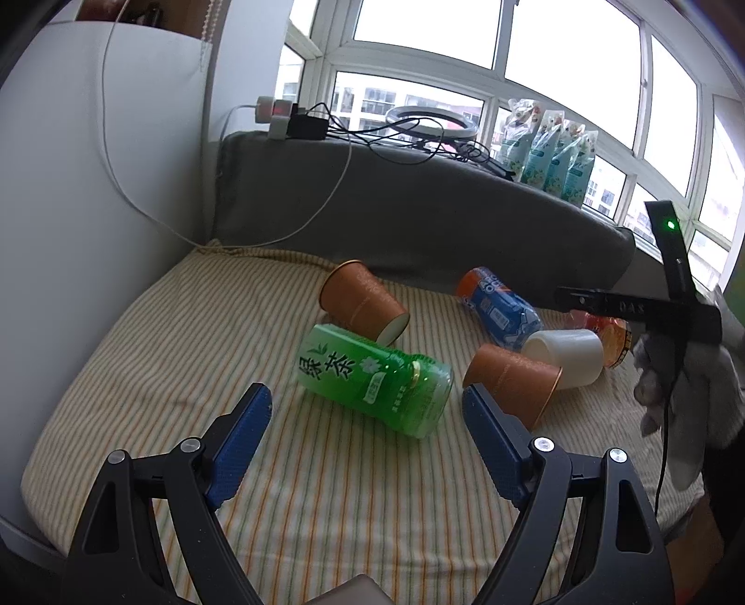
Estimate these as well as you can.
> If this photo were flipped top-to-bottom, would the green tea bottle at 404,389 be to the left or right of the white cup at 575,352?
left
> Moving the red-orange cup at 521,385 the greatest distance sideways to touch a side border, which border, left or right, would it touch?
left
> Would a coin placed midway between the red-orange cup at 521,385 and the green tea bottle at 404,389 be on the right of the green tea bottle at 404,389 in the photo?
yes
